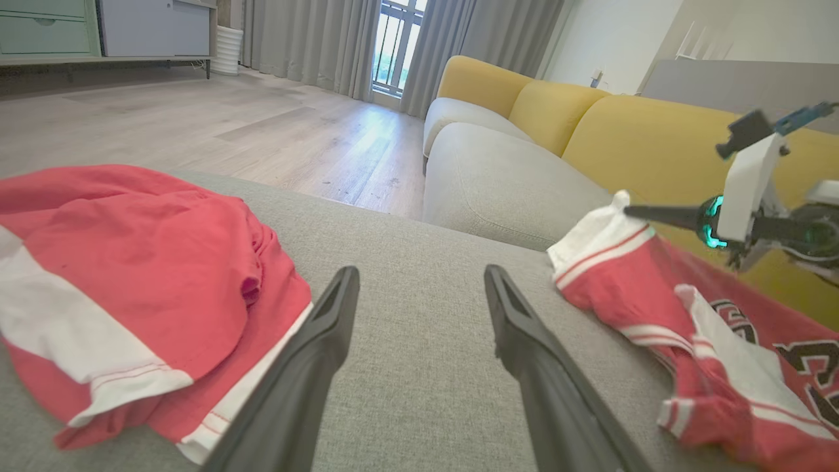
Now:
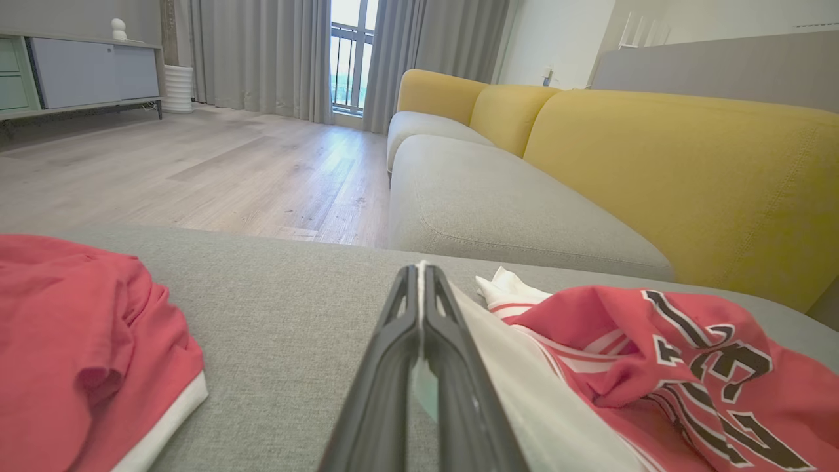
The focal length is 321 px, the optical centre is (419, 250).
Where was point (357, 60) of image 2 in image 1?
[403, 40]
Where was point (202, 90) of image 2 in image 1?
[248, 54]
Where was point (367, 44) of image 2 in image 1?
[415, 25]
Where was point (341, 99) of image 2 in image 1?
[381, 78]
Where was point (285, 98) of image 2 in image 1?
[327, 71]
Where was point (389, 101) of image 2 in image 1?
[429, 85]
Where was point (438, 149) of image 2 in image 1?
[480, 139]
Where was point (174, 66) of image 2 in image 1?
[226, 28]
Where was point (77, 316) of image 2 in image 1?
[213, 240]
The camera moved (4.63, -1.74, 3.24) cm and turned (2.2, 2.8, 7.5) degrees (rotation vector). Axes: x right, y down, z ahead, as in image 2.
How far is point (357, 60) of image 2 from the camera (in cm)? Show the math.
In image 1: (403, 40)
Lens distortion: small
With the camera's turn undone = (403, 40) rotated by (-2.2, -2.8, -7.5) degrees = (362, 61)
Disparity in x = 362 − 357 = 5 px, too small to triangulate
Depth ≈ 328.9 cm
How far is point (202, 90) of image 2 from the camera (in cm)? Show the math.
In image 1: (248, 54)
Lens distortion: small
With the camera's turn undone = (248, 54) rotated by (-2.2, -2.8, -7.5) degrees = (207, 90)
Disparity in x = 207 − 202 = 5 px, too small to triangulate
Depth ≈ 311.3 cm
